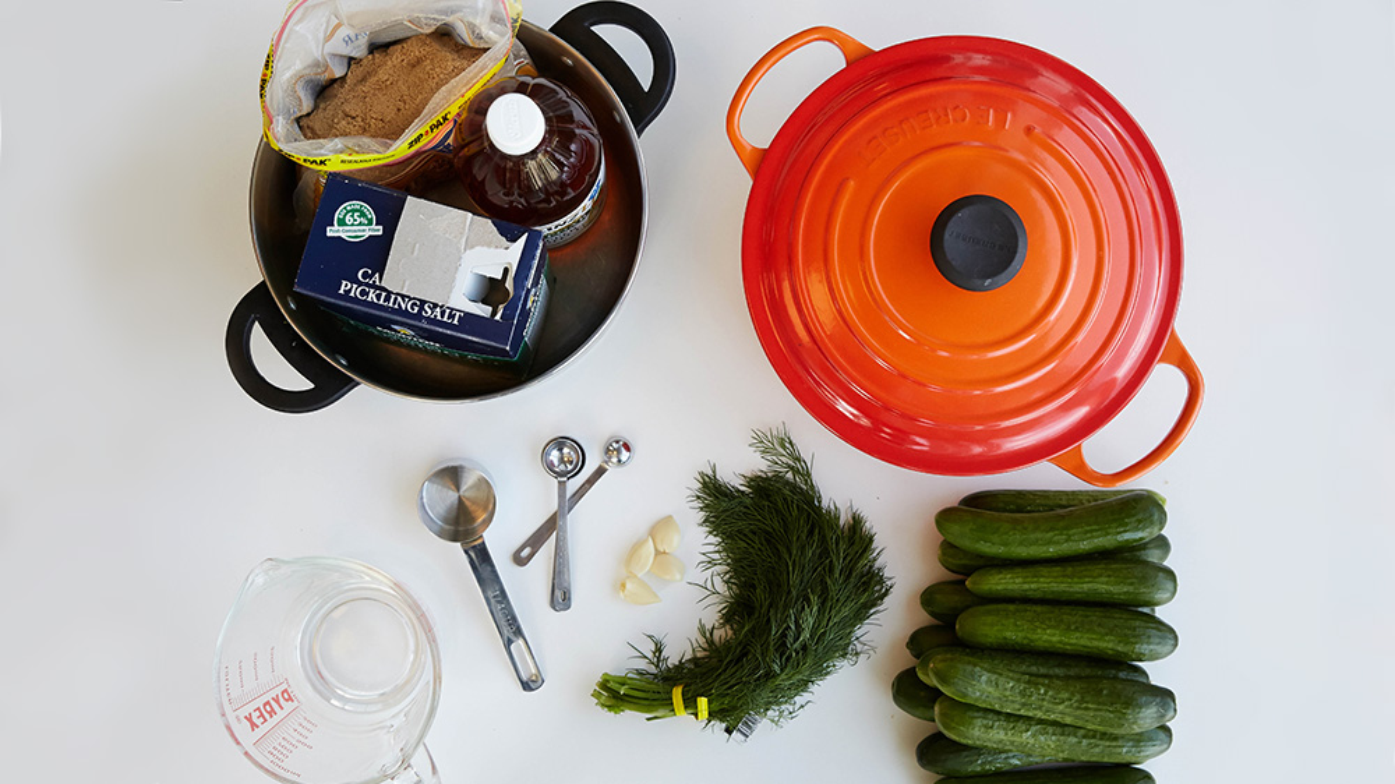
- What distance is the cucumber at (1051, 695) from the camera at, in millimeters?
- Approximately 579 millimeters.
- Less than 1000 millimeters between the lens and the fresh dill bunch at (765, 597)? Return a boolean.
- true
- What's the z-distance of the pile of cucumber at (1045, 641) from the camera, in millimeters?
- Around 590 millimeters.
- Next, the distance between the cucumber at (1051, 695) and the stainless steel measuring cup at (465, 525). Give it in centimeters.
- I'd say 36.8 centimeters.
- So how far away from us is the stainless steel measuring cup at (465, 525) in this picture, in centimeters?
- 62.8 centimeters.
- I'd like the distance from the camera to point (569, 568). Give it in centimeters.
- Maybe 63.5 centimeters.
